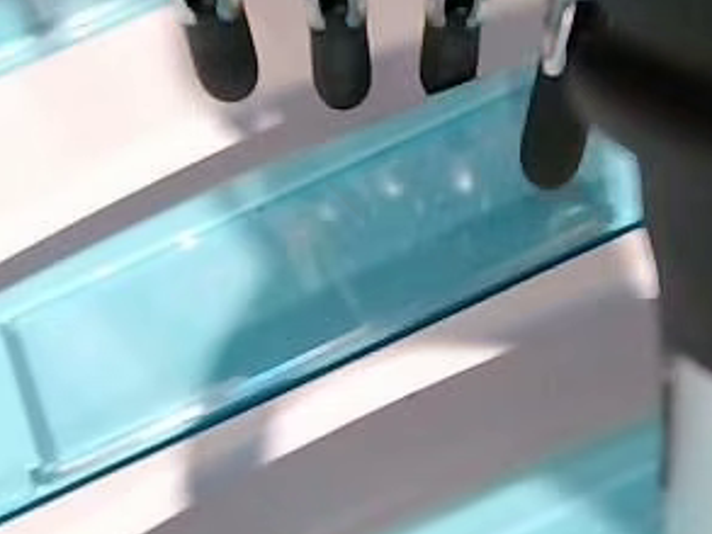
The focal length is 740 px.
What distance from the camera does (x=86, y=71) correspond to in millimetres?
251

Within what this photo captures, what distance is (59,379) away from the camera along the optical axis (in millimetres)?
178

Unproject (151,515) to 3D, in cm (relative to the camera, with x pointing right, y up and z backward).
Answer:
(-4.4, -5.4, -15.9)

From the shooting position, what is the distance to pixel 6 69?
0.858ft

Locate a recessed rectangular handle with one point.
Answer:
(307, 299)

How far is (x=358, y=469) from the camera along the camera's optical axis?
0.496 ft

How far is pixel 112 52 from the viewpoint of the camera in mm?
251

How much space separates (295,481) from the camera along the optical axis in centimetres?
15.4

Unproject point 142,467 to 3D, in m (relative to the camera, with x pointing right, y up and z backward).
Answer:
(-0.047, -0.045, -0.165)

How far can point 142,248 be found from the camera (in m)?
0.187

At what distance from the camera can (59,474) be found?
168mm
